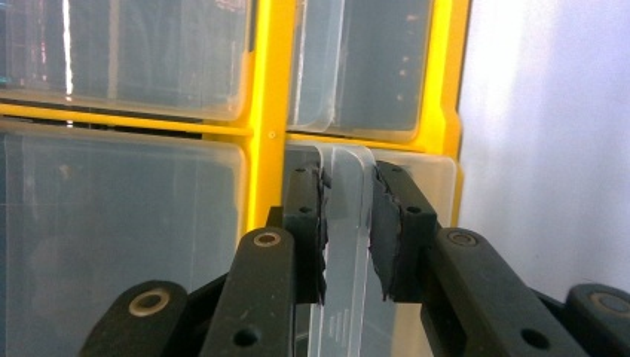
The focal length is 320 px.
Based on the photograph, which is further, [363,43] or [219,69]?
[363,43]

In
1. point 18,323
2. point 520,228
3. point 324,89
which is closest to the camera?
point 18,323

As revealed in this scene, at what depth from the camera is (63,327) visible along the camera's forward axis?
7.9 centimetres

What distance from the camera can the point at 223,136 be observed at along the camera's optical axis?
111 millimetres

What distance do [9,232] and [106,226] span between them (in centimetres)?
2.0

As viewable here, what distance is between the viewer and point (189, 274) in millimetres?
109

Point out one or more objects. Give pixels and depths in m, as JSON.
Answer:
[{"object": "drawer", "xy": [346, 185], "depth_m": 0.099}]

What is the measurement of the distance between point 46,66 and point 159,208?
4.8 centimetres

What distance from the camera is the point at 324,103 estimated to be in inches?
4.68

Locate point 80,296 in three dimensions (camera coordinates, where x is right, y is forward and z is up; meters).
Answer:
(-0.058, 0.079, -0.029)

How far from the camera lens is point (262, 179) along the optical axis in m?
0.12

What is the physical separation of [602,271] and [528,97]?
0.08m

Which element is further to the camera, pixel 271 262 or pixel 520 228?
pixel 520 228

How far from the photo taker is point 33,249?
84 millimetres

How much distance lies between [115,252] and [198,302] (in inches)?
1.29

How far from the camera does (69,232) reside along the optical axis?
0.291 feet

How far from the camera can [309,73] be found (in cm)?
11.7

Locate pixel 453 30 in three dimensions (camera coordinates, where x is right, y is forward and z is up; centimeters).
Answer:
(6.9, 16.0, 7.4)
